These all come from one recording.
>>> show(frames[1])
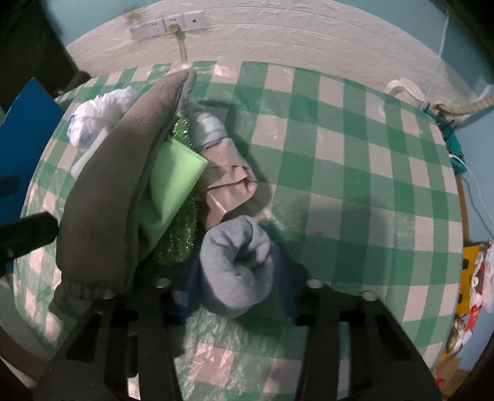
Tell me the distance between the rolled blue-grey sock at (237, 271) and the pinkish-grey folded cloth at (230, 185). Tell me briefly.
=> Roughly 6 centimeters in a straight line.
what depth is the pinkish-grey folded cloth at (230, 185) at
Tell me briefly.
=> Somewhere near 13 centimeters.
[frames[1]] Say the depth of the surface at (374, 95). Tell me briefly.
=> I'd estimate 16 centimeters.
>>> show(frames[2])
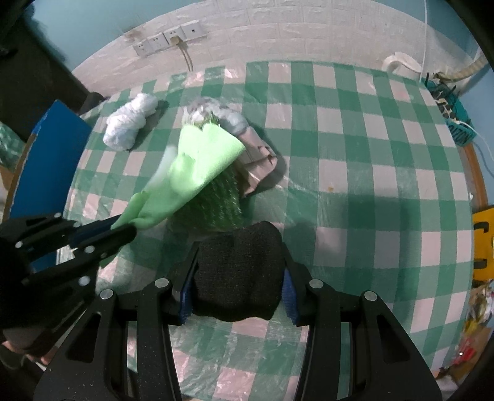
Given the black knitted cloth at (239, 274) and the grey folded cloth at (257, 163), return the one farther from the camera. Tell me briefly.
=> The more distant is the grey folded cloth.
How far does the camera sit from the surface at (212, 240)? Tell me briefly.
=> Roughly 11 centimeters from the viewpoint.
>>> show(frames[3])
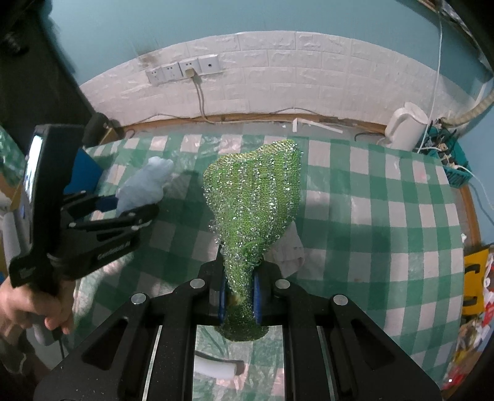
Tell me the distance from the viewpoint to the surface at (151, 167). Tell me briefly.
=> Close to 20 centimeters.
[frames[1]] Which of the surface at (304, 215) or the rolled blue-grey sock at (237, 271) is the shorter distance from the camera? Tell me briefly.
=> Going with the rolled blue-grey sock at (237, 271).
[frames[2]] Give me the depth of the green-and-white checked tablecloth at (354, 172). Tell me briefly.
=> I'd say 17 centimeters.
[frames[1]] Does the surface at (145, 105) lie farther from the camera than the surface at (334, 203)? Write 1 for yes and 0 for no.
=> 0
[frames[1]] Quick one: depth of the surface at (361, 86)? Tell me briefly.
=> Somewhere near 17 centimeters.
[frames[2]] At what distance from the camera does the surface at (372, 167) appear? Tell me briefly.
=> That's 16 centimeters.
